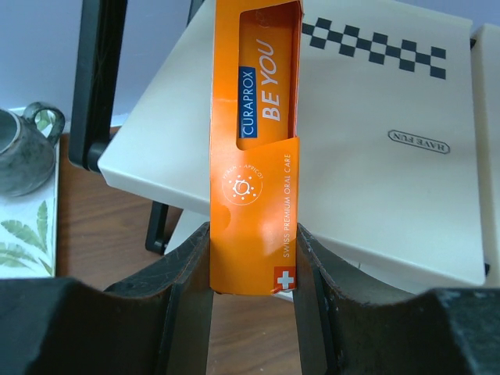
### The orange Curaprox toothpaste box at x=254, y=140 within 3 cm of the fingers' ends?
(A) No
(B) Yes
(A) No

